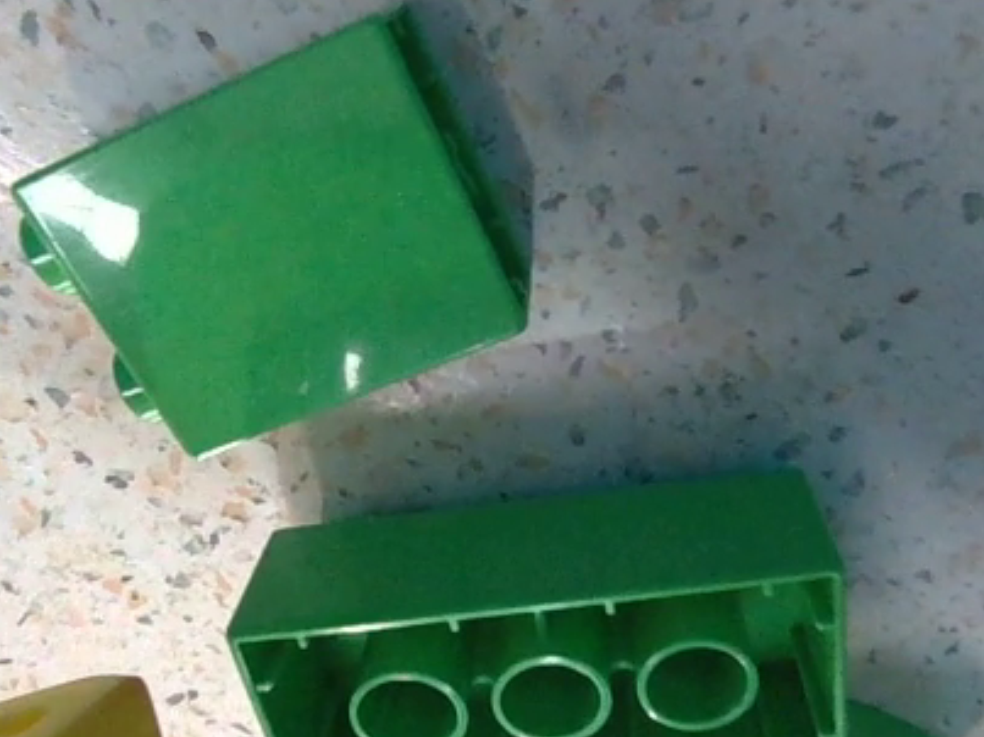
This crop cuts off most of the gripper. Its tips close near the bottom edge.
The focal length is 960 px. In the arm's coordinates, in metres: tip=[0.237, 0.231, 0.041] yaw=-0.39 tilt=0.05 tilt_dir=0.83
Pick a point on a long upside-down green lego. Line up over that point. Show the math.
Long upside-down green lego: at (543, 679)
Where the gripper would land: (579, 654)
Offset right in the image ≈ -0.003 m
Offset up in the image ≈ -0.008 m
Image right, in the arm's axes = (cos(yaw), sin(yaw)) = (cos(-0.39), sin(-0.39)) = (0.925, -0.380)
Image up, in the arm's axes = (-sin(yaw), cos(yaw)) = (0.380, 0.925)
Move = offset right × image right + offset up × image up = -0.003 × (0.925, -0.380) + (-0.008) × (0.380, 0.925) = (-0.006, -0.006) m
Goal = tip + move = (0.237, 0.231) + (-0.006, -0.006) = (0.231, 0.225) m
Length of the move = √((-0.006)² + (-0.006)²) = 0.008 m
Lined up before moving (within 0.02 m)? 0.008 < 0.02, so yes
